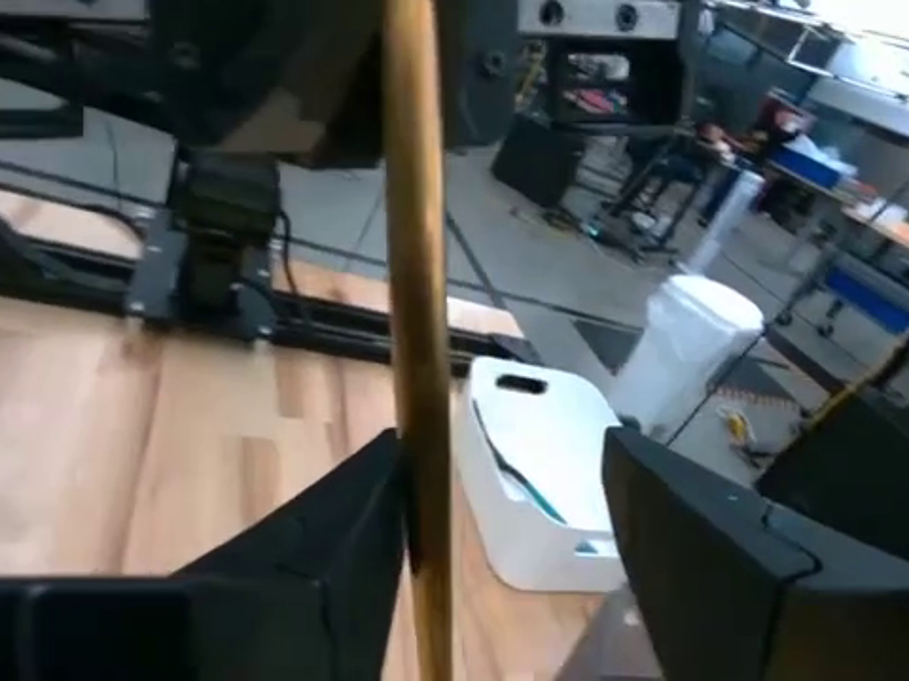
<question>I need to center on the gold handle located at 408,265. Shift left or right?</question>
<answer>left</answer>
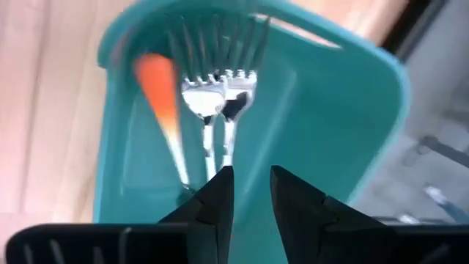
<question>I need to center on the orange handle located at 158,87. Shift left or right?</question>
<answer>left</answer>
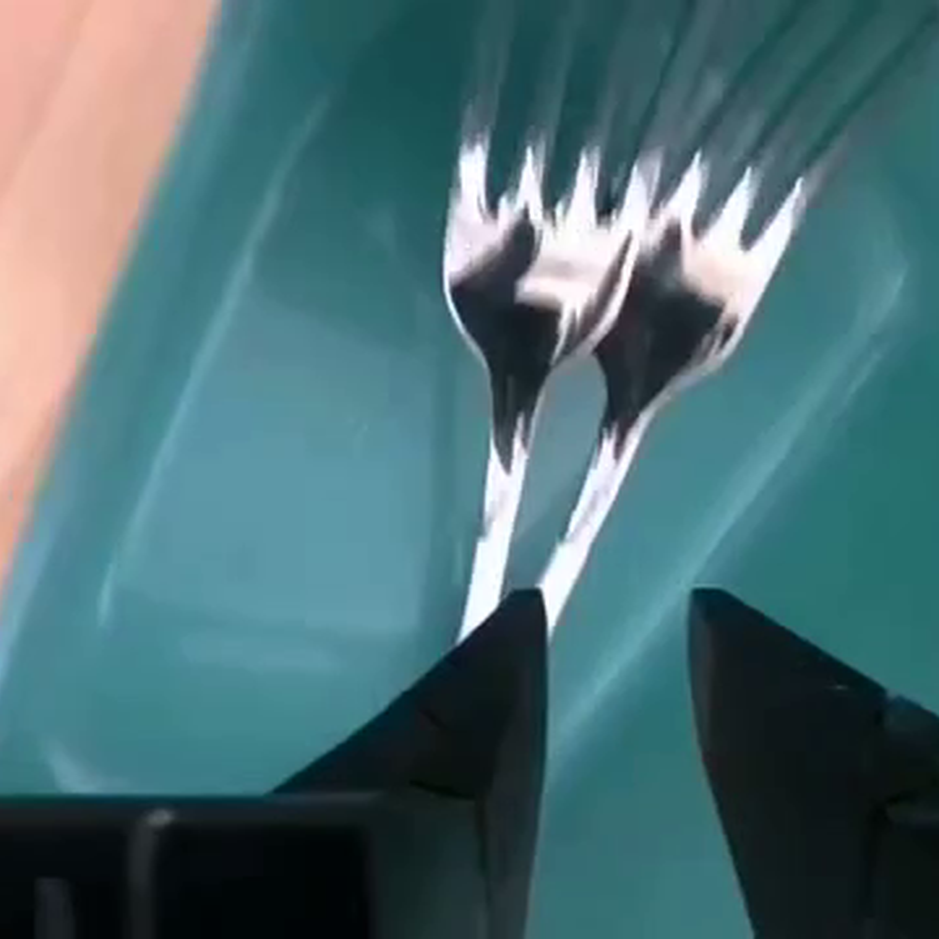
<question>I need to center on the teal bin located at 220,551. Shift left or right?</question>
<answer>left</answer>
